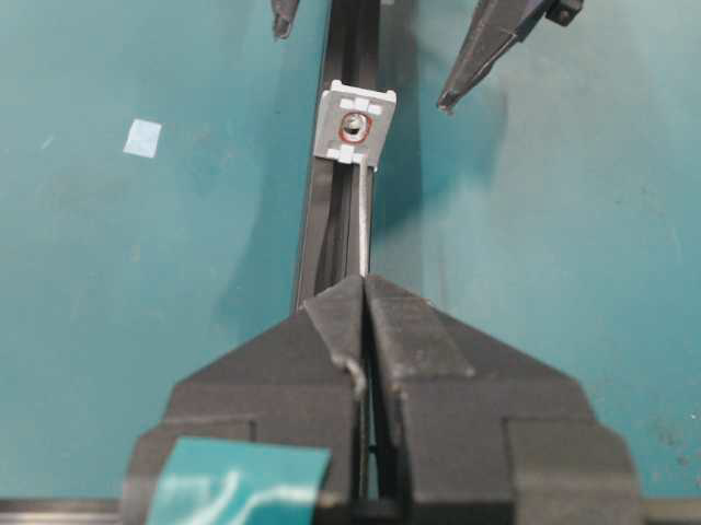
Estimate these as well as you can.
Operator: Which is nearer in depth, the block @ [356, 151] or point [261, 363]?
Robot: Point [261, 363]
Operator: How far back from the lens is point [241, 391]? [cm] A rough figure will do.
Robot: Approx. 8 cm
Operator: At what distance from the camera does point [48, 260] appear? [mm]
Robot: Approx. 221 mm
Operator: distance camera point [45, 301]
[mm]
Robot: Approx. 212 mm
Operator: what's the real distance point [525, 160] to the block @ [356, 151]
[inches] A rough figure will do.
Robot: Approx. 4 in
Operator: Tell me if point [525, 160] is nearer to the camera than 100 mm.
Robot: No
